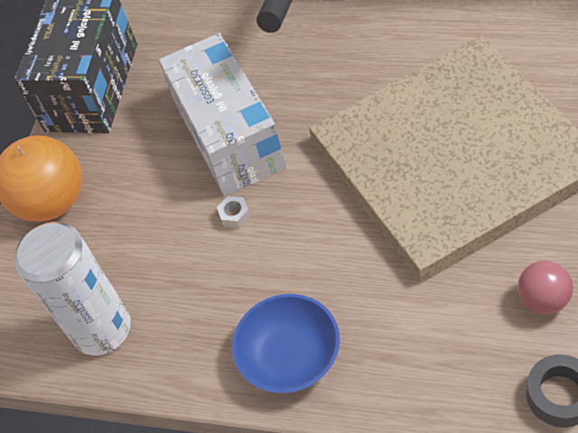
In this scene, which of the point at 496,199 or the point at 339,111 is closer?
the point at 496,199

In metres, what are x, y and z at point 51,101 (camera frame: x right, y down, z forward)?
(-0.229, -0.111, 0.904)

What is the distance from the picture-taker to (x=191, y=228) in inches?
33.65

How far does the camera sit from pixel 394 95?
876 mm

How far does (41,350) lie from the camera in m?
0.807

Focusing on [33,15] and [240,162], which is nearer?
[240,162]

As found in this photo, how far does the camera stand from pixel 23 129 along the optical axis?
223.5cm

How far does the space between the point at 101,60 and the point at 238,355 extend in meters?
0.338

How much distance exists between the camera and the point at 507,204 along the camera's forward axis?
2.593 ft

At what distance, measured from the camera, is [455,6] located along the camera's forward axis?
960mm

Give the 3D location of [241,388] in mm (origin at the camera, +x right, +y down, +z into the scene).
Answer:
(-38, 140, 759)

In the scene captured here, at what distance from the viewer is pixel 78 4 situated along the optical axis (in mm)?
929

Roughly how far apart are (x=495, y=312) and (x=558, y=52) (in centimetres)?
29.2

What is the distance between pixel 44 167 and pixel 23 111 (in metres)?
1.513

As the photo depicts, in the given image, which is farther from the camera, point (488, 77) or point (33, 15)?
point (33, 15)

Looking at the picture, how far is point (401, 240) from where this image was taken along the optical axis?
0.786 meters

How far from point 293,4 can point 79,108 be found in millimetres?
258
